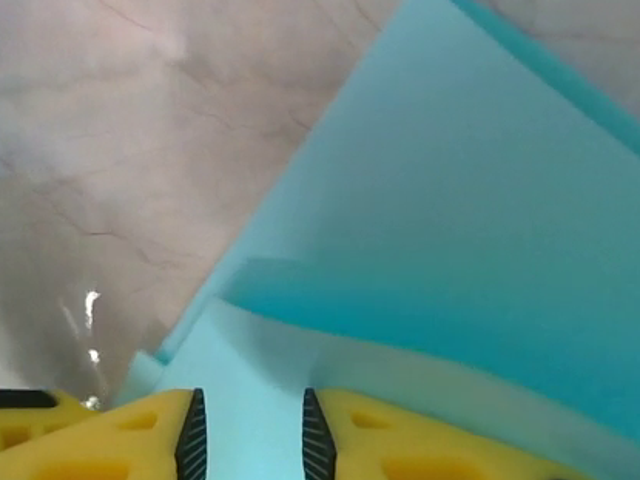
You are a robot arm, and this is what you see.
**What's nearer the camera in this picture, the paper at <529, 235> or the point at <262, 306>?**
the paper at <529, 235>

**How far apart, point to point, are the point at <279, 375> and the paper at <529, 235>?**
roughly 1.9 inches

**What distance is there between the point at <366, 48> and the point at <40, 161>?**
roughly 3.7 inches

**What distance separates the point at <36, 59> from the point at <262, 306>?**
roughly 2.9 inches

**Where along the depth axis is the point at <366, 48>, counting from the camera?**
roughly 3.2 inches

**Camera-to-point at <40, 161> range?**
roughly 5.4 inches

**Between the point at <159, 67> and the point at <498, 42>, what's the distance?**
roughly 2.3 inches

